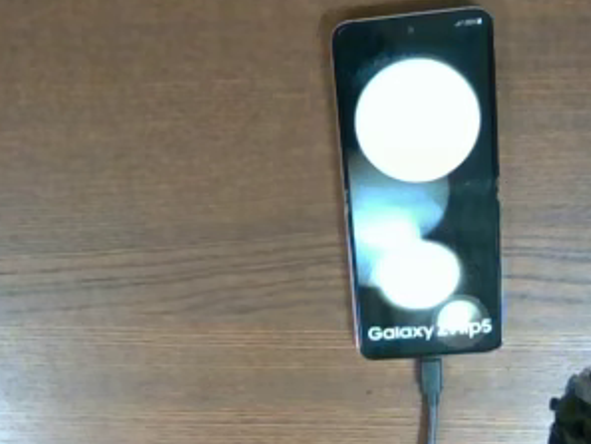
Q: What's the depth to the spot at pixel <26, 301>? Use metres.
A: 0.335 metres or so.
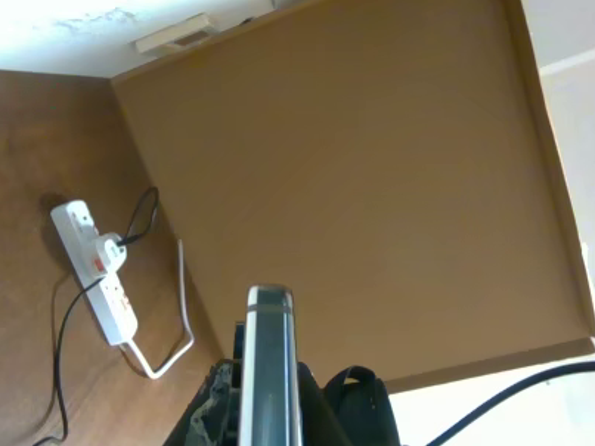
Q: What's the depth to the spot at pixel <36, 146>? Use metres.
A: 0.624 metres or so.
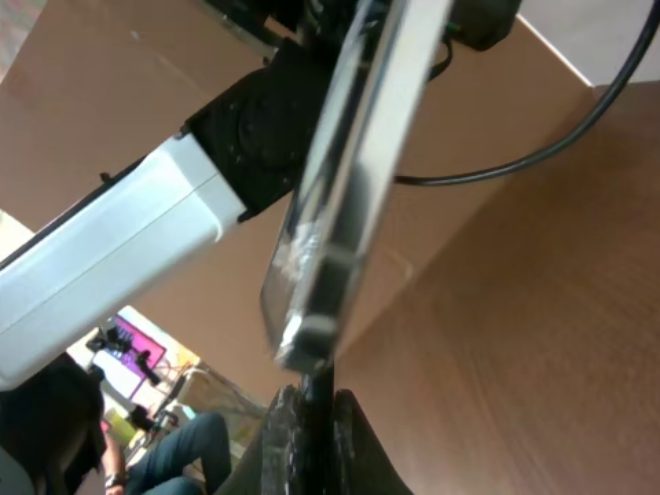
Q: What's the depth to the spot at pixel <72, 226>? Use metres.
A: 0.227 metres or so.
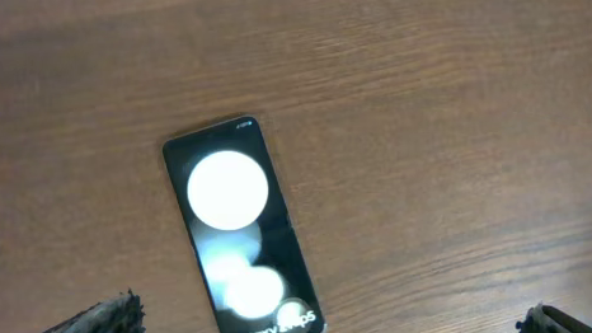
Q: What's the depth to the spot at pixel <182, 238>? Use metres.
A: 0.303 metres or so.
